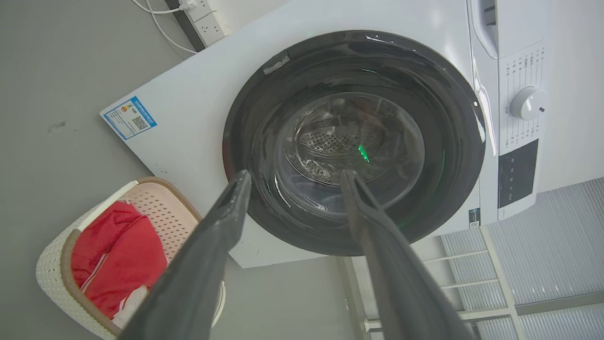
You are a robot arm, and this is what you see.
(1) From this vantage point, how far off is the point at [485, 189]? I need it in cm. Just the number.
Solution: 52.3
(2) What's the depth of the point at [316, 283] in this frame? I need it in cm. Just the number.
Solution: 130.1
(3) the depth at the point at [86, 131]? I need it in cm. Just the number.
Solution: 50.7
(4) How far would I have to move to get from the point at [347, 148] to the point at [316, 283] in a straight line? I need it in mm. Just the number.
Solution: 1056
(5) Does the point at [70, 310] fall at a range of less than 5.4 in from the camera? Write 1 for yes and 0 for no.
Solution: 0
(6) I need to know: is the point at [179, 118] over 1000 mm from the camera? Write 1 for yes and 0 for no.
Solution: 0
